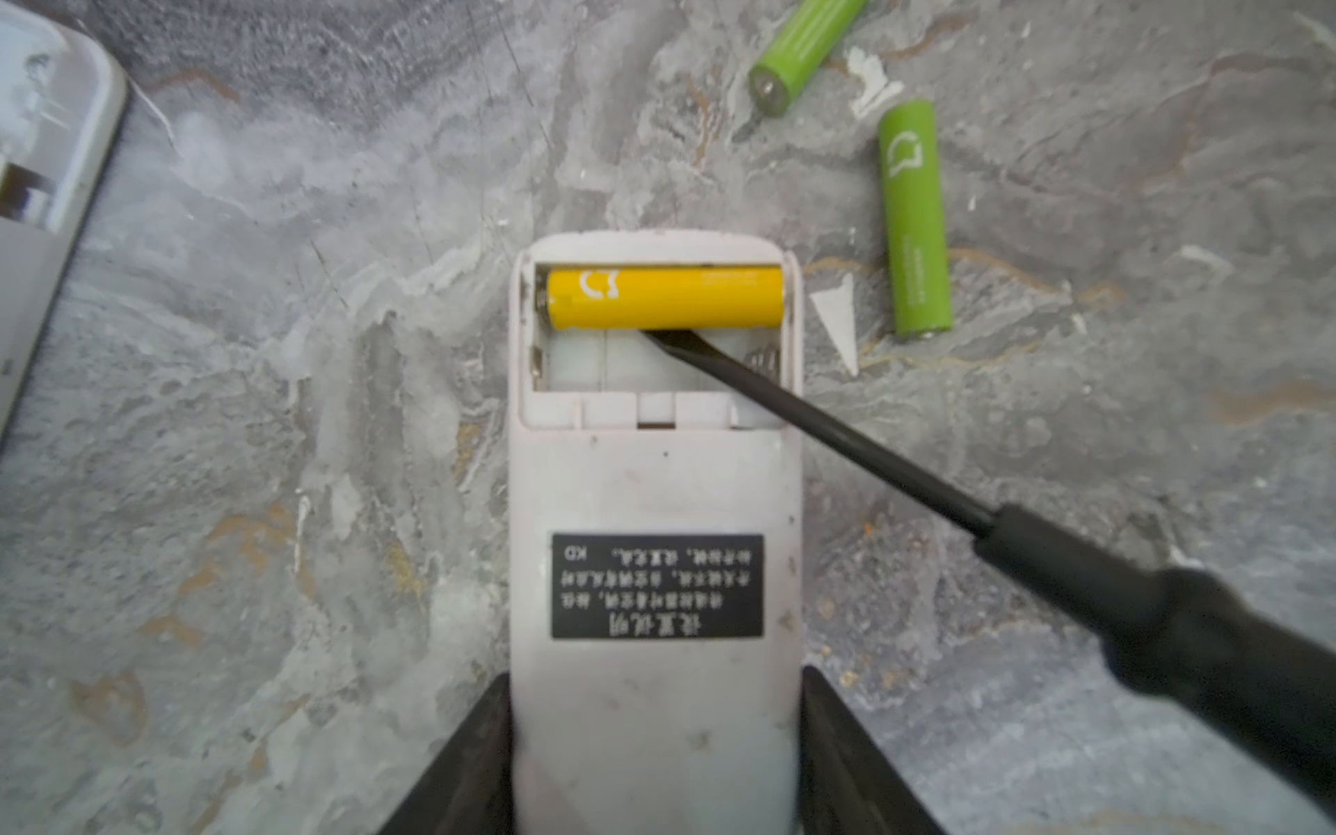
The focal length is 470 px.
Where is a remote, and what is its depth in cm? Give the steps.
Pixel: (655, 470)
Endpoints: (509, 532), (803, 532)
Size in pixels = 803 - 509 = 294 px
Actual size ≈ 5.1 cm
Distance from the camera = focal length * actual size / size in pixels = 470 * 5.1 / 294 = 8.2 cm
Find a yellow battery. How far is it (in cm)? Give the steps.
Pixel: (665, 298)
Endpoints: (547, 298), (784, 296)
Size in pixels = sqrt((784 - 547)^2 + (298 - 296)^2) = 237 px
Actual size ≈ 4.2 cm
Distance from the camera = focal length * actual size / size in pixels = 470 * 4.2 / 237 = 8.3 cm
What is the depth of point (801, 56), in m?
0.091
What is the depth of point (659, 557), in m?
0.081
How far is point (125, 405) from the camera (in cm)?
9.7
